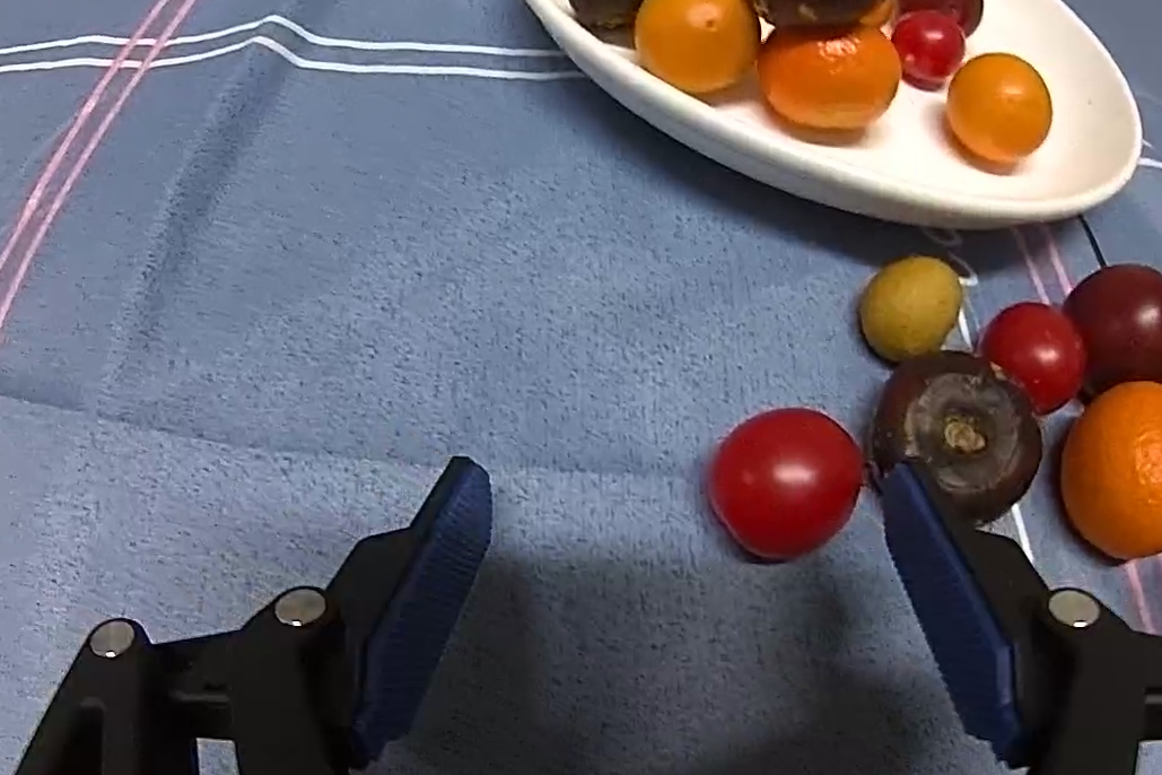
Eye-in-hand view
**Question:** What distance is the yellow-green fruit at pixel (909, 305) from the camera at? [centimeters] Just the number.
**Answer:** 16.3

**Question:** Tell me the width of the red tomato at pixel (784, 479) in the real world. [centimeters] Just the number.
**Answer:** 3.1

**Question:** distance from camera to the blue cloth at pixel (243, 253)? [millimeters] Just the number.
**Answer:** 151

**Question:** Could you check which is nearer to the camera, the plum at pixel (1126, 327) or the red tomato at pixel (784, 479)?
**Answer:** red tomato

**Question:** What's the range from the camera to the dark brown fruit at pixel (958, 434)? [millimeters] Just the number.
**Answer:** 144

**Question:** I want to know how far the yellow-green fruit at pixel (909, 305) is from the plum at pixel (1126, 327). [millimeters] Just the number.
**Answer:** 64

